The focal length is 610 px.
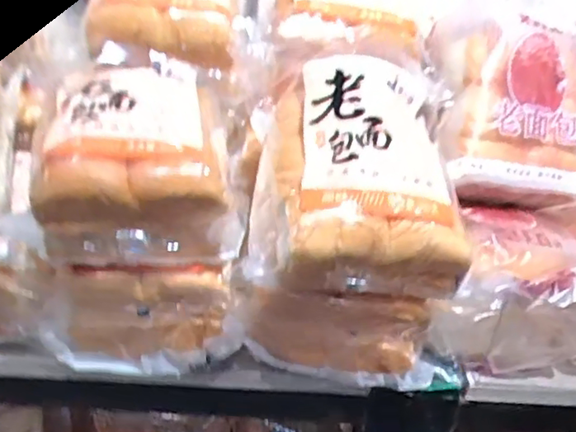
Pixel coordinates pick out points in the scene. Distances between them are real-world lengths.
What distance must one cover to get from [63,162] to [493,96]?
1.251ft

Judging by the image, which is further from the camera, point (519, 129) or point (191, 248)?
point (519, 129)

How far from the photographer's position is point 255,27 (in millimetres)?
524

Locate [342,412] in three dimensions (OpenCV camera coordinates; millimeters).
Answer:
(50, 184, 569)

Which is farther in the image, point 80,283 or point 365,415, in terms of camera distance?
point 365,415

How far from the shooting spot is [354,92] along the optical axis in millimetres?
464

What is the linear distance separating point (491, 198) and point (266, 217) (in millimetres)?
257

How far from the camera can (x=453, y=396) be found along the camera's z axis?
21.71 inches

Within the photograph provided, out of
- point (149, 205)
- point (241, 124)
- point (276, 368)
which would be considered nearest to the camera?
point (149, 205)

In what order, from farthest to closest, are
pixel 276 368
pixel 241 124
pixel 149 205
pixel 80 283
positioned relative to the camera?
pixel 241 124, pixel 276 368, pixel 80 283, pixel 149 205

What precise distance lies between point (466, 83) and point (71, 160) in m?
0.373

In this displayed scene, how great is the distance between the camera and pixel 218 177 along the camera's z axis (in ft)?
1.458

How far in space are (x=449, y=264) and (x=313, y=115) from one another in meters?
0.152

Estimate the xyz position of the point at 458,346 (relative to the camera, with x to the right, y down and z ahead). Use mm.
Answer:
(156, 119, 557)

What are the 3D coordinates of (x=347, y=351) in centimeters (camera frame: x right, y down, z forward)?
(4.9, 11.4, 51.1)

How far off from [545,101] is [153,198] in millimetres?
384

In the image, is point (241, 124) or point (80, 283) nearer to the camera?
point (80, 283)

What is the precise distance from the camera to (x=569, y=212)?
0.618m

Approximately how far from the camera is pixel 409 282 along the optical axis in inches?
18.31

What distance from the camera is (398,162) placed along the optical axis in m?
0.448

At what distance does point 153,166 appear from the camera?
1.424 feet

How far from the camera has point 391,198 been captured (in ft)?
1.422

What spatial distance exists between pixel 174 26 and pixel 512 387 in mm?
447
